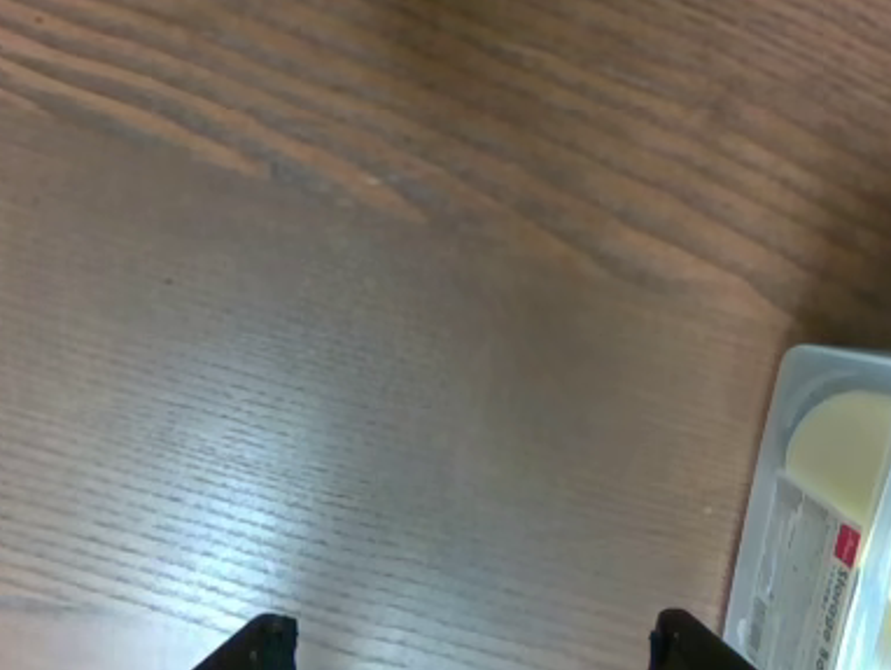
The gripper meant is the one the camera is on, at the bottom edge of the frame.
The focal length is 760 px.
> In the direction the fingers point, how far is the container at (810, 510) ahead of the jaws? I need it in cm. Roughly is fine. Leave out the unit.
15
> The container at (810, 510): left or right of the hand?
right
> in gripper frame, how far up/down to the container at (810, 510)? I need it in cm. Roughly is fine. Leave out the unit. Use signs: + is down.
9
